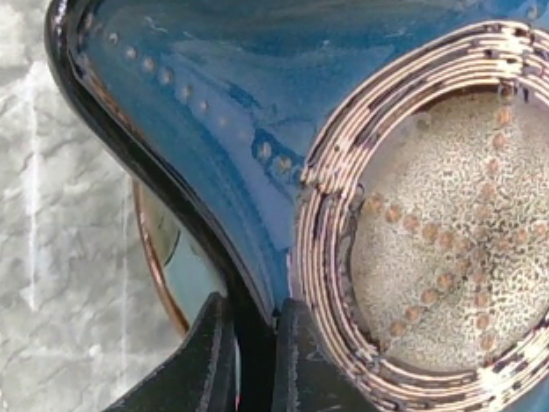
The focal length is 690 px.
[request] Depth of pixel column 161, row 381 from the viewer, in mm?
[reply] 95
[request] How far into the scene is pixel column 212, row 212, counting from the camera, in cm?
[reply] 11.9
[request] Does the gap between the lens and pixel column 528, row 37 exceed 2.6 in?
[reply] Yes.
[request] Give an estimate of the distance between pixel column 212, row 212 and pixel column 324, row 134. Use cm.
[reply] 4.0
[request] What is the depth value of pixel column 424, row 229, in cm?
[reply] 16.6
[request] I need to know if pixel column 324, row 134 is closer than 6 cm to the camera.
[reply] No.
